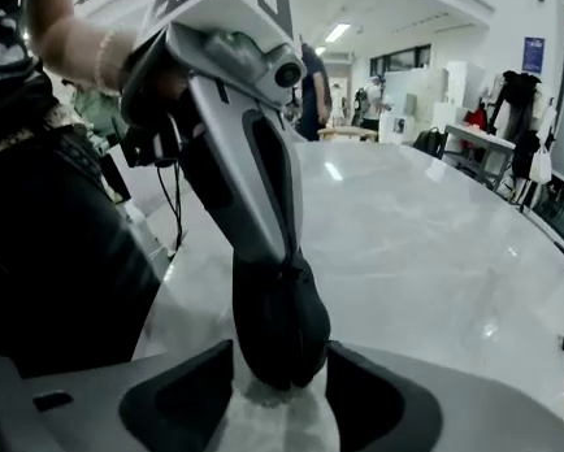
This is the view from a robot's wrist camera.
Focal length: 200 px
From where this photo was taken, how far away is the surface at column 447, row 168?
47.8 cm
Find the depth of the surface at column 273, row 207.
11.9 cm
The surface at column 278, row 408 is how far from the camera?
9.7 cm
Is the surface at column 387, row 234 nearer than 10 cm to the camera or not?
nope
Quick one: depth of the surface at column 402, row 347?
12.4 cm
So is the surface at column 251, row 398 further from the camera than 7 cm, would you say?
yep
